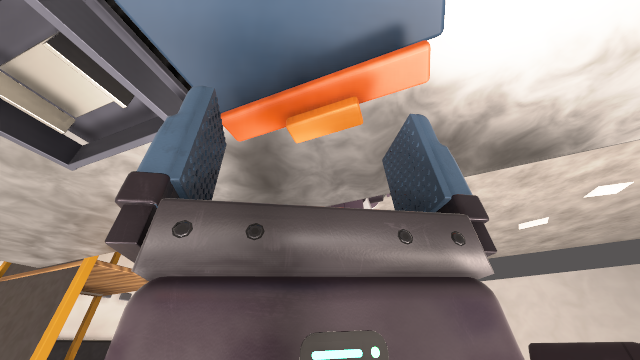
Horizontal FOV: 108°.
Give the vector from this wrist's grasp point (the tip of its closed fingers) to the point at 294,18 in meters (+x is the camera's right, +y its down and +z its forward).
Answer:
(-0.011, -0.065, 0.005)

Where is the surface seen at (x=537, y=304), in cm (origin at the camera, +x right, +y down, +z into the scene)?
(447.4, 256.1, 482.1)

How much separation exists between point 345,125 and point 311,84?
34 mm

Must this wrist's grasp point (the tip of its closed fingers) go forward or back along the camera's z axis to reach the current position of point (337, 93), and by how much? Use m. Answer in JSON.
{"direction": "forward", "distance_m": 0.019}

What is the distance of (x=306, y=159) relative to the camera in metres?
0.347

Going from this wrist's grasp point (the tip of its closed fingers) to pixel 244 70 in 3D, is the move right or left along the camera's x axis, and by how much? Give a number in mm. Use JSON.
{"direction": "left", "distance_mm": 47}

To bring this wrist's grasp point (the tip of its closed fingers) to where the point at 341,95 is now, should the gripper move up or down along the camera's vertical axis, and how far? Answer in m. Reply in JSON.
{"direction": "up", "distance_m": 0.026}

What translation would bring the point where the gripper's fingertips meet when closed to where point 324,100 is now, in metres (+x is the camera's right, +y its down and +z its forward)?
(0.007, -0.024, 0.023)

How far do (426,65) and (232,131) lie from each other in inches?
5.24

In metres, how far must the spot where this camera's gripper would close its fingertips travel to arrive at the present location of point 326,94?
0.034

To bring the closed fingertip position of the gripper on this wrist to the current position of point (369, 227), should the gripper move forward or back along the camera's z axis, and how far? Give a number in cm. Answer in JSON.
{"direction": "back", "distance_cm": 5.9}

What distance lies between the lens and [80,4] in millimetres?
162

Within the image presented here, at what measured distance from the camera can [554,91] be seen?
0.270 meters

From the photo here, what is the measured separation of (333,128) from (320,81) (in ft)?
0.101

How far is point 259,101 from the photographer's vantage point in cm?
15.4

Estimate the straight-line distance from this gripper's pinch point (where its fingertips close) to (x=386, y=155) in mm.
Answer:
49

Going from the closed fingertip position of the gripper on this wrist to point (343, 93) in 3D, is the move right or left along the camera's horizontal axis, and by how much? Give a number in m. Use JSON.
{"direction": "right", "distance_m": 0.018}

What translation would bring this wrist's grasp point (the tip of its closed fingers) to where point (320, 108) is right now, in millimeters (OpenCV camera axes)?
(4, -19, 25)

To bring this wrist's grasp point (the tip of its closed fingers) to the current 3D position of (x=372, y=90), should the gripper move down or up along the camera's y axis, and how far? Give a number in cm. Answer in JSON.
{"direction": "up", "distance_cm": 2.9}

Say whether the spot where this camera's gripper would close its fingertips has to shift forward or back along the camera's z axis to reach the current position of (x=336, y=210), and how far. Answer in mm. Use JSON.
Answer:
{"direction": "back", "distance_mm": 58}
